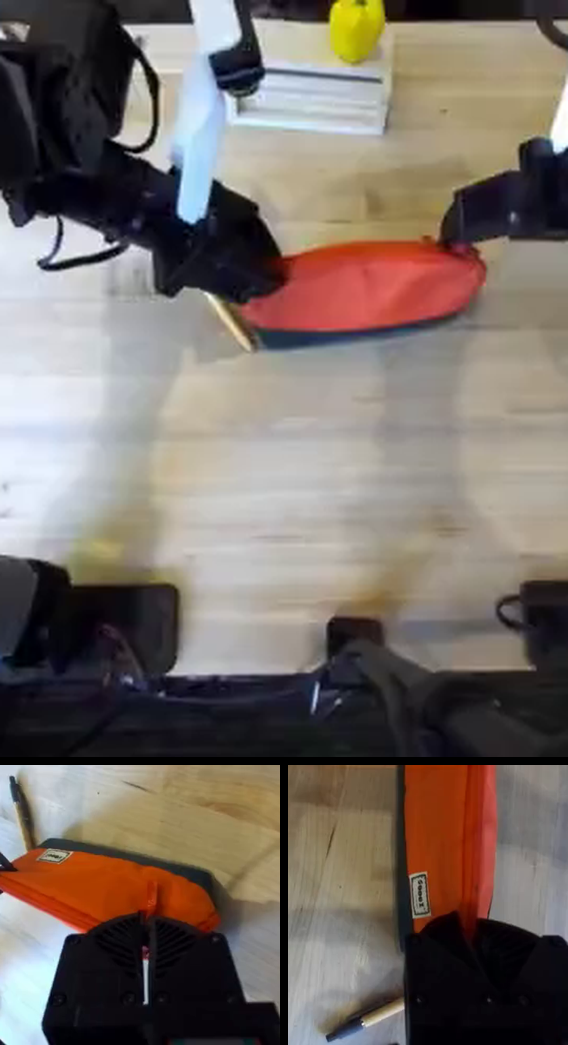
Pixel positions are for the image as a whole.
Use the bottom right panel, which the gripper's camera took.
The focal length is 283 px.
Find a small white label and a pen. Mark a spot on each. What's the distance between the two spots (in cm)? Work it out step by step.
Small white label: at (419, 894), depth ≈ 23.0 cm
Pen: at (365, 1020), depth ≈ 24.4 cm
Gap in the image plane ≈ 11.7 cm
Depth gap = 24.4 - 23.0 = 1.4 cm
Distance = √(gap in the image plane² + depth gap²) = √(11.7² + 1.4²) = 11.8 cm
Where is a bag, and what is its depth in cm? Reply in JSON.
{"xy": [442, 835], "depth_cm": 21.4}
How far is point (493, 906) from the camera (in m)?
0.285
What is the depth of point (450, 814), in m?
0.211
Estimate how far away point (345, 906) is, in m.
0.267
